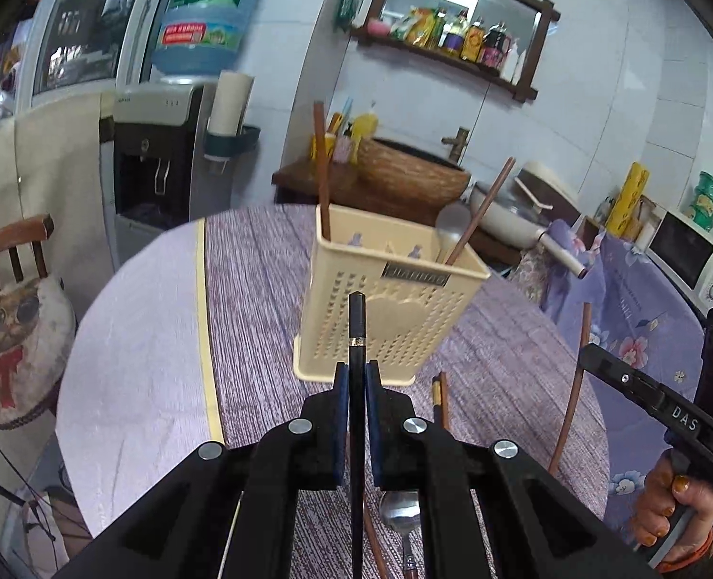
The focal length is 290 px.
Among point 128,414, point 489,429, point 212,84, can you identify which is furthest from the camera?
point 212,84

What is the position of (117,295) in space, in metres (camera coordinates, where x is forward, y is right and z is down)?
(0.274, -0.296, 0.006)

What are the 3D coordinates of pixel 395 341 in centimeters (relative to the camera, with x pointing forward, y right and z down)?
(25.9, 3.5, 4.7)

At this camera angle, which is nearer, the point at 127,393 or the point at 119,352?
the point at 127,393

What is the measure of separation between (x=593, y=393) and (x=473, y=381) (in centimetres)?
28.7

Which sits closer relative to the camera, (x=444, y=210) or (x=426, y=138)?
(x=444, y=210)

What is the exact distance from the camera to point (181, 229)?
16.40 inches

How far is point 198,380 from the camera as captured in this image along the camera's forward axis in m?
0.238

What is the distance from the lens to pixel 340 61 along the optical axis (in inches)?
35.69

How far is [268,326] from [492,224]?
0.723 meters

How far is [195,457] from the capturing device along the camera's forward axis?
0.062 metres

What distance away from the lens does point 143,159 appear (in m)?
0.609

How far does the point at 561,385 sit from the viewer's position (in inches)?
14.50

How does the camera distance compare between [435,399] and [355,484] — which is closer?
[355,484]

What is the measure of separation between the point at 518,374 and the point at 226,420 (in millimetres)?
378

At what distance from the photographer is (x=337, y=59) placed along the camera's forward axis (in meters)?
0.861

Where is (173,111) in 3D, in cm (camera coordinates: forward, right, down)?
(49.5, -43.1, -42.2)

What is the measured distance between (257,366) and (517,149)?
1.259m

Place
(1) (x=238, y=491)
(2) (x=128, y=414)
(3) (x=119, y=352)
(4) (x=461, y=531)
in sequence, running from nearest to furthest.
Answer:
(4) (x=461, y=531), (1) (x=238, y=491), (2) (x=128, y=414), (3) (x=119, y=352)

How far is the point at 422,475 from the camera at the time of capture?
0.206 ft

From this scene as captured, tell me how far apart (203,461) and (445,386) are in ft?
0.970

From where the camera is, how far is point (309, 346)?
0.828 ft

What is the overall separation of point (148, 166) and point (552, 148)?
149.7 cm
